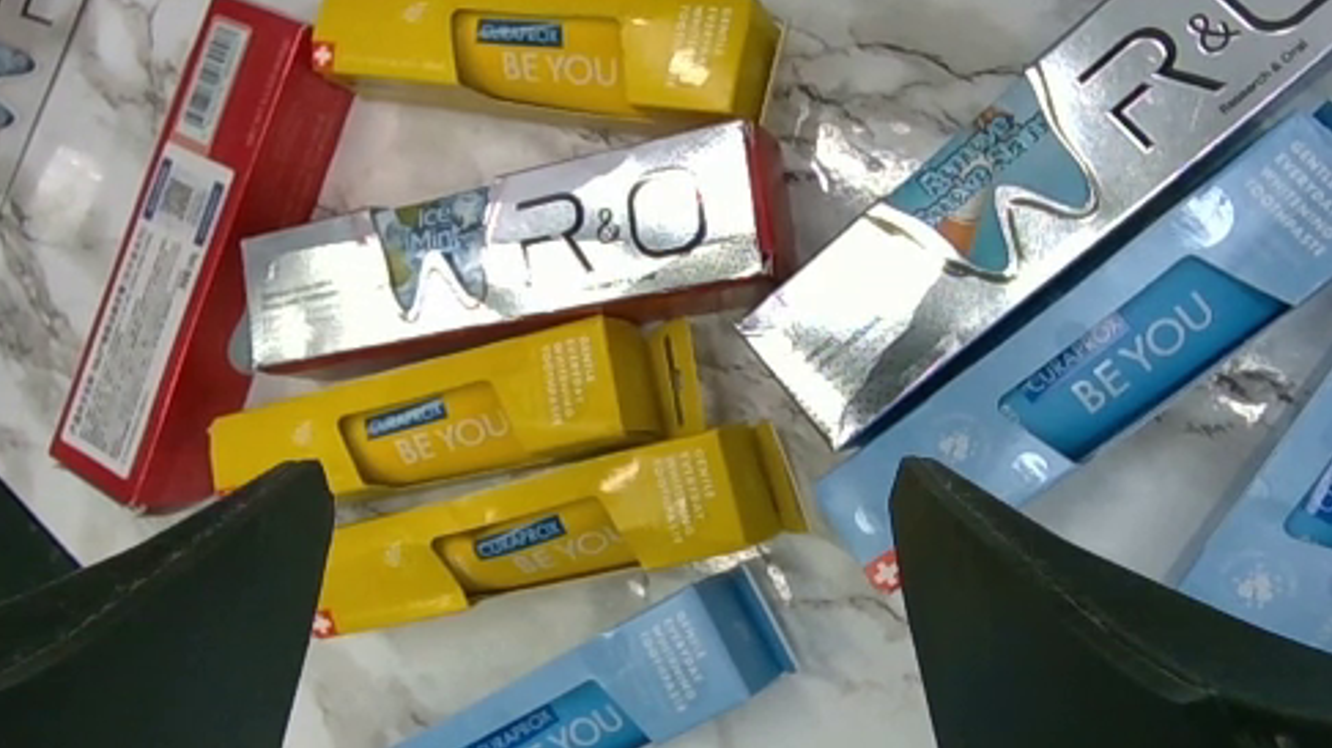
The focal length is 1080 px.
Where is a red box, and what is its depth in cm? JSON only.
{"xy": [253, 124], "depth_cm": 37.7}
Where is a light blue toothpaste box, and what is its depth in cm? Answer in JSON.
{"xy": [1314, 198], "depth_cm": 25.9}
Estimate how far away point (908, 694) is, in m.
0.32
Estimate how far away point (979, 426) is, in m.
0.28
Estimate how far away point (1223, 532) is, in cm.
26.2
